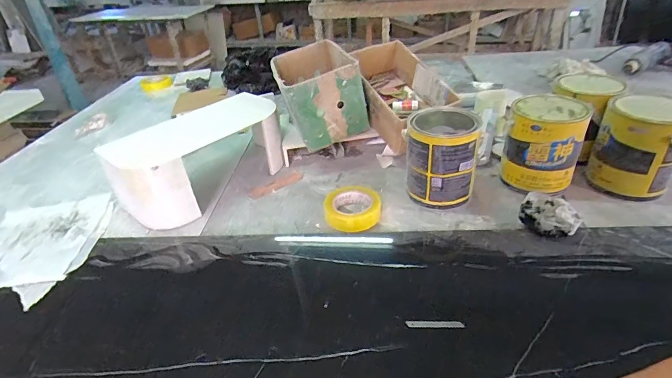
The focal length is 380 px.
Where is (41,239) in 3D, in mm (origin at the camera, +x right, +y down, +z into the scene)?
(-610, 105, 781)

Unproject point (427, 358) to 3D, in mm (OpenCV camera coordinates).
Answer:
(125, 230, 511)

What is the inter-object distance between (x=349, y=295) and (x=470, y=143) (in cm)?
36.5

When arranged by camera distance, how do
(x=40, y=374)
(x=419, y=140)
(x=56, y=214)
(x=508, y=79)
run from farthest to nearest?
(x=508, y=79) > (x=56, y=214) > (x=419, y=140) > (x=40, y=374)

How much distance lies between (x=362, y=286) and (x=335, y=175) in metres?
0.371

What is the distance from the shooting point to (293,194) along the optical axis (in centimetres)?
86.4

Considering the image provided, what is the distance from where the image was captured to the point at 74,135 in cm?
115.2

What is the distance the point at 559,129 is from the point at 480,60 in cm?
110.5

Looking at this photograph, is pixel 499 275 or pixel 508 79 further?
pixel 508 79

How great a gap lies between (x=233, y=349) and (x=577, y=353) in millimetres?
472

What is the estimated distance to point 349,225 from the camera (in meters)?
0.742

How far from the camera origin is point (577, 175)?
2.942ft

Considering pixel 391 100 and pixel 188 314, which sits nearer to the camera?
pixel 188 314

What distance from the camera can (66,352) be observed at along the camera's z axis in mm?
563

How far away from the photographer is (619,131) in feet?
2.368

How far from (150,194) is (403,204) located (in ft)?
1.713

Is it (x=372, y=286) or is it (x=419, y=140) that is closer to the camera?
(x=372, y=286)

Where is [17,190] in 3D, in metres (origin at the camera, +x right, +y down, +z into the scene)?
(-0.789, 0.004, 0.935)

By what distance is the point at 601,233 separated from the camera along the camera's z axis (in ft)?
2.212

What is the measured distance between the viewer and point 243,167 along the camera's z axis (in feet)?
3.132

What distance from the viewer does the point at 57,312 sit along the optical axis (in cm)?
62.5

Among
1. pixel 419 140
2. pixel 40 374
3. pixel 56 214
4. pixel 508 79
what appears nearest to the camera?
pixel 40 374

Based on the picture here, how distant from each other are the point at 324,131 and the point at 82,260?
1.804 ft
